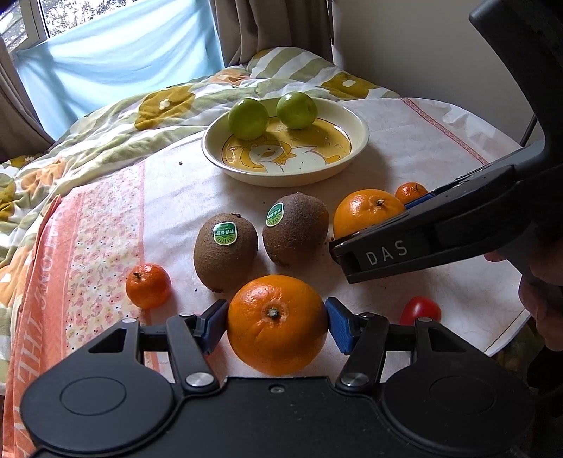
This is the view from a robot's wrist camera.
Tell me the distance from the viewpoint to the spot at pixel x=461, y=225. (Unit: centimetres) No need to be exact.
approx. 7 centimetres
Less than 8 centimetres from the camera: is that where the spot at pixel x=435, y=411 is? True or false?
true
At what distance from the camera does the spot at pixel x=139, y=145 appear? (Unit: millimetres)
approx. 711 millimetres
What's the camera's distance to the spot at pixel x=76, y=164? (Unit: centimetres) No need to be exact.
approx. 72 centimetres
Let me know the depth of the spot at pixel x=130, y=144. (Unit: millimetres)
approx. 709 millimetres
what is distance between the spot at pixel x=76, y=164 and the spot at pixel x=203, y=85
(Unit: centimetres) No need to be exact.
approx. 56 centimetres
